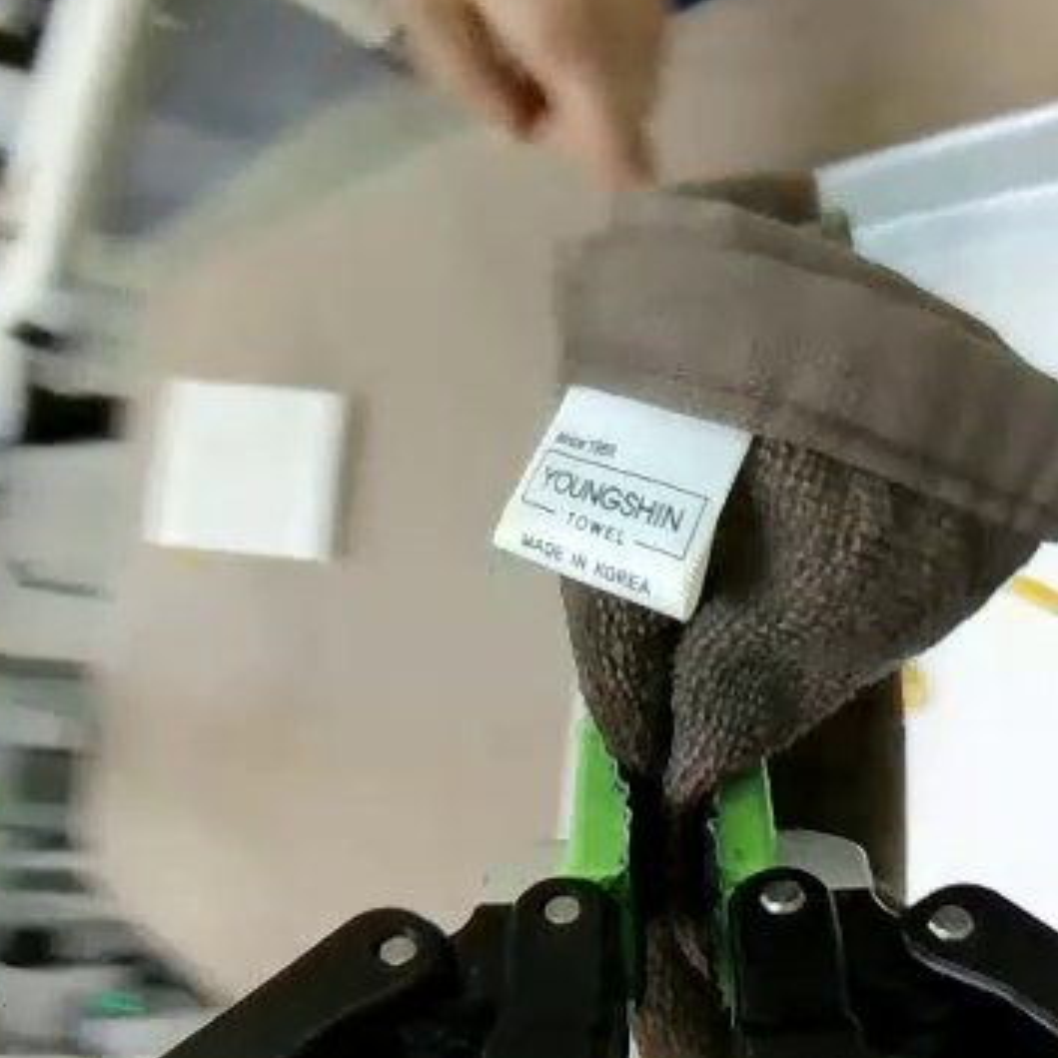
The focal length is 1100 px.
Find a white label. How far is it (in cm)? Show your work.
Location: (618, 499)
Opposite edges: (591, 586), (650, 407)
Apparent span = sqrt((650 - 591)**2 + (586 - 407)**2) = 188 px
Real span ~ 2.0 cm
Distance = focal length * real span / apparent span = 1100 * 2.0 / 188 = 11.7 cm
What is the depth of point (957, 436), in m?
0.108
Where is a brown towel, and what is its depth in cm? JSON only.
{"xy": [918, 460], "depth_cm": 10.8}
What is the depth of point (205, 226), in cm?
320.6
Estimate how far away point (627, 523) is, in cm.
11.5
